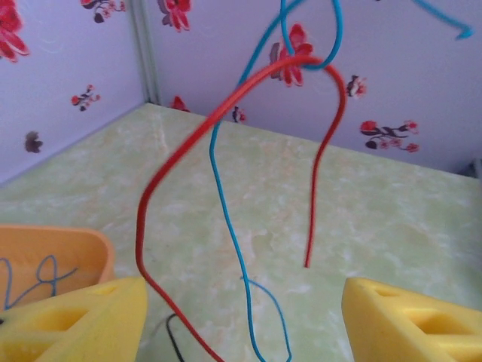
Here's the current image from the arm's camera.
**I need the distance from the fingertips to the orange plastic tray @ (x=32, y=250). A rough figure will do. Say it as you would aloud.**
three hundred forty-two millimetres

